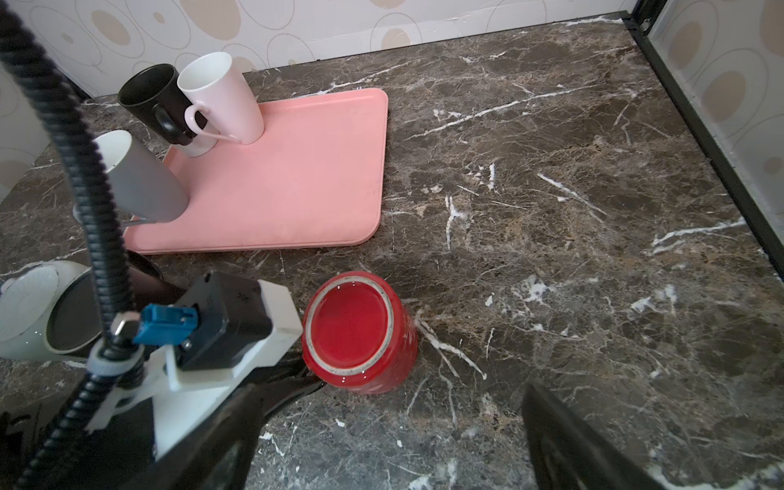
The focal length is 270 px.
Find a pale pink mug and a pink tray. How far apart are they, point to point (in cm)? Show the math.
Pale pink mug: at (219, 92), depth: about 37.0 cm
Pink tray: at (290, 191), depth: about 39.1 cm
Offset in the image plane: about 14.9 cm
Depth offset = 39.1 - 37.0 = 2.1 cm
Distance = sqrt(offset in the image plane^2 + depth offset^2) = sqrt(14.9^2 + 2.1^2) = 15.0 cm
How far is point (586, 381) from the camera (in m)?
0.237
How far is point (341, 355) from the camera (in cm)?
19.7
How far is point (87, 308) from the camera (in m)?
0.245
